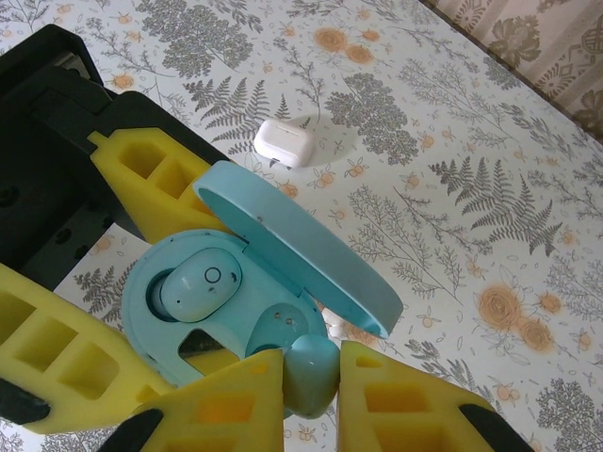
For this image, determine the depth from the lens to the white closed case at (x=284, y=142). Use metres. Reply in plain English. From the lens, the white closed case at (x=284, y=142) is about 0.374m away.
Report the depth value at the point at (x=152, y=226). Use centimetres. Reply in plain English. From where the picture was taken, the point at (x=152, y=226) is about 12.2cm away.
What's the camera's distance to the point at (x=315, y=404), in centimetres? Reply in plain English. The camera sees the point at (x=315, y=404) at a depth of 8.3cm.
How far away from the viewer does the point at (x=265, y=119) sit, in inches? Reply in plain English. The point at (x=265, y=119) appears at a camera distance of 16.0in.
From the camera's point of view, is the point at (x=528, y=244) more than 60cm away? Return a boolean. false
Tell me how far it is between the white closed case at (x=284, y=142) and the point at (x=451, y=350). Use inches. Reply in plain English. The distance from the white closed case at (x=284, y=142) to the point at (x=451, y=350) is 10.1in.
